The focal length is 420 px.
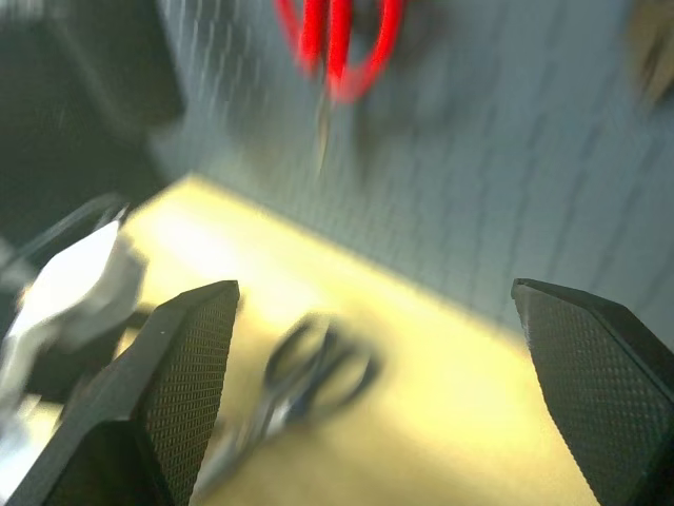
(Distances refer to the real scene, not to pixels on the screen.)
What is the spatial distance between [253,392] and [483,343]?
0.187 meters

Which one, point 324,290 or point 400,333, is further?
point 324,290

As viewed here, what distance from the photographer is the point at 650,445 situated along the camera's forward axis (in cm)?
6.1

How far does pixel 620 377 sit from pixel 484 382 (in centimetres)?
26.0

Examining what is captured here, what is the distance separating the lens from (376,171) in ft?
0.976

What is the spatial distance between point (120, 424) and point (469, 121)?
0.696ft

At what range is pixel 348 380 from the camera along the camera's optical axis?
1.073 ft

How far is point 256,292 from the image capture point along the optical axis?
411 mm

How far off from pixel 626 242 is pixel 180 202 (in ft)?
1.657

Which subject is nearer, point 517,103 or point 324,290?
point 517,103

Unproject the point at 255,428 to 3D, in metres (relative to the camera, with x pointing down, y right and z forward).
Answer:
(0.132, -0.057, 0.311)

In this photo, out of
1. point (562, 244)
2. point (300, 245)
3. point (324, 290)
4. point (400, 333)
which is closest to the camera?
point (562, 244)

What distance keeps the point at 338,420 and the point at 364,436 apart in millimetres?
23

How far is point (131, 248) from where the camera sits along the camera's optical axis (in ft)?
0.635

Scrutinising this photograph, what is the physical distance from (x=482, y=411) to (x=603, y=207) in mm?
165

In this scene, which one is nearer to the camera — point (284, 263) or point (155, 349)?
point (155, 349)

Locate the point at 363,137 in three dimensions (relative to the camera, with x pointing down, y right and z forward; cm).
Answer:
(-7.8, 2.2, 28.1)

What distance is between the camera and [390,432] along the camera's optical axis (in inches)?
11.60

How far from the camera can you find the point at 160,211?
1.829 feet

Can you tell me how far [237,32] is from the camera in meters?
0.299

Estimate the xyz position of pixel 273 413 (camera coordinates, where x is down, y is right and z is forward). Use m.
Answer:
(0.123, -0.045, 0.317)

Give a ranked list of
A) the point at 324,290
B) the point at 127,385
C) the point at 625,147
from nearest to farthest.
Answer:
the point at 127,385, the point at 625,147, the point at 324,290

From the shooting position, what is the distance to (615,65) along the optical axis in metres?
0.161
